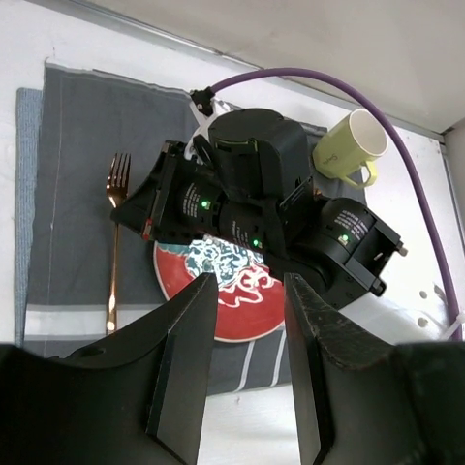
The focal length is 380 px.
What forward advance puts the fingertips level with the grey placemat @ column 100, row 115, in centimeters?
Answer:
35.1 cm
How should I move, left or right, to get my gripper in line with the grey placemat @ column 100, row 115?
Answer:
left
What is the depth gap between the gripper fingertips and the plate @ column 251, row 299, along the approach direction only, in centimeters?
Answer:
17.7 cm
